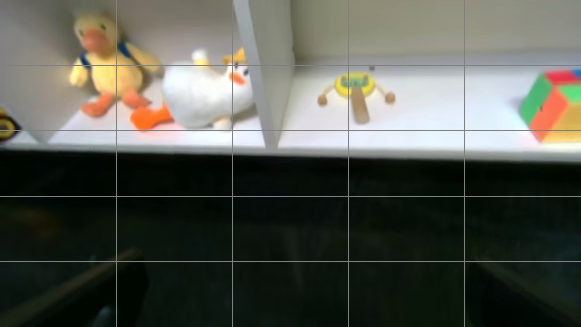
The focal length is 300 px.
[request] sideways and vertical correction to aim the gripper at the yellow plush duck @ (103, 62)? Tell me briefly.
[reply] Shift 25.6 cm left and 0.9 cm up.
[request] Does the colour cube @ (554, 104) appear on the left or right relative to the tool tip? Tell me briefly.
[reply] Easy: right.
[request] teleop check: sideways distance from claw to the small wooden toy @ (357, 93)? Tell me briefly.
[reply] 7.9 cm right, roughly.
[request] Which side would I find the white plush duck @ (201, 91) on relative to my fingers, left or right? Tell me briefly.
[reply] Left, that's it.
